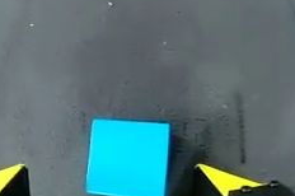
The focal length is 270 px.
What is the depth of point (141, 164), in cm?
9.3
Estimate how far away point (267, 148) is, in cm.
11.4
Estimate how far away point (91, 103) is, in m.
0.136
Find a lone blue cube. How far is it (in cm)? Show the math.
Pixel: (129, 159)
Edge pixels: (88, 157), (169, 162)
Size in pixels = √((169 - 88)² + (162 - 157)²) = 81 px
Physical size ≈ 3.0 cm
Depth = focal length × physical size / size in pixels = 270 × 3.0 / 81 = 10.0 cm
